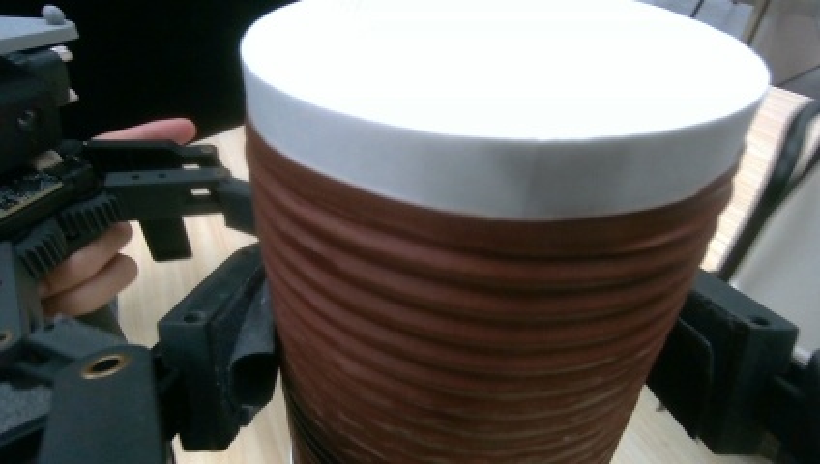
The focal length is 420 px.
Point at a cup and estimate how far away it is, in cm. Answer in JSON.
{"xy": [496, 140], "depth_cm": 3.7}
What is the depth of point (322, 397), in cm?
6.2
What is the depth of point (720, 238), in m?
0.281
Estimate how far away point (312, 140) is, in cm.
4.2
